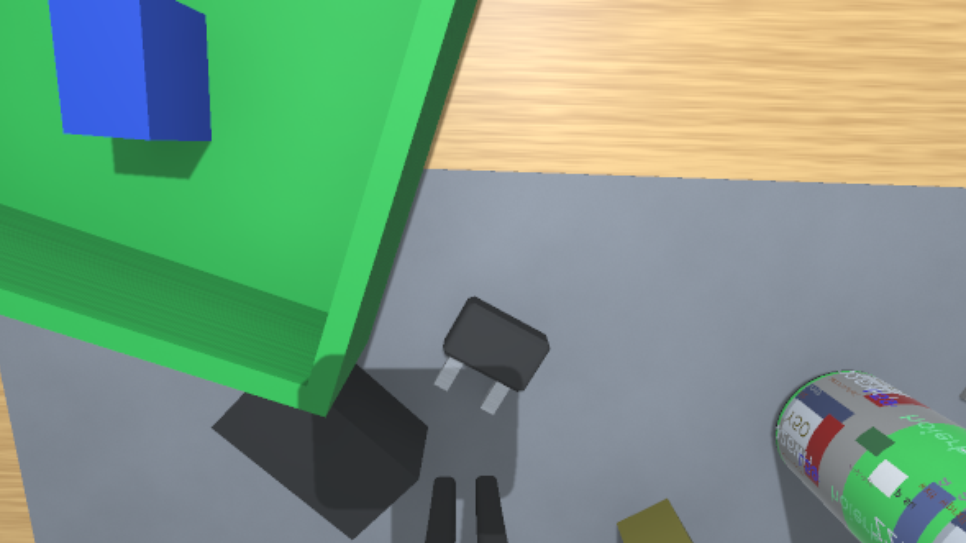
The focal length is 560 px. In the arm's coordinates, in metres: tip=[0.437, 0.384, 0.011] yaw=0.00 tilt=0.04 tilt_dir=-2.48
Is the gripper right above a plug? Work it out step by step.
Plug: at (492, 350)
Spot straight below the gripper: (469, 398)
Error right in the picture ≈ 0.010 m
Error up in the picture ≈ 0.028 m
Picture right, in the arm's axes = (cos(yaw), sin(yaw)) = (cos(0.00), sin(0.00)) = (1.000, 0.000)
Picture up, in the arm's axes = (-sin(yaw), cos(yaw)) = (0.000, 1.000)
Move = error right × picture right + error up × picture up = 0.010 × (1.000, 0.000) + 0.028 × (0.000, 1.000) = (0.010, 0.028) m
Goal = tip + move = (0.437, 0.384) + (0.010, 0.028) = (0.447, 0.412) m
Length of the move = √(0.010² + 0.028²) = 0.030 m
Lined up (within 0.02 m)? 0.030 ≥ 0.02, so no
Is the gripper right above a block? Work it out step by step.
Block: at (333, 450)
Spot straight below the gripper: (469, 398)
Error right in the picture ≈ -0.049 m
Error up in the picture ≈ -0.001 m
Picture right, in the arm's axes = (cos(yaw), sin(yaw)) = (cos(0.00), sin(0.00)) = (1.000, 0.000)
Picture up, in the arm's axes = (-sin(yaw), cos(yaw)) = (0.000, 1.000)
Move = error right × picture right + error up × picture up = -0.049 × (1.000, 0.000) + (-0.001) × (0.000, 1.000) = (-0.049, -0.001) m
Goal = tip + move = (0.437, 0.384) + (-0.049, -0.001) = (0.388, 0.383) m
Length of the move = √((-0.049)² + (-0.001)²) = 0.049 m
Lined up (within 0.02 m)? 0.049 ≥ 0.02, so no
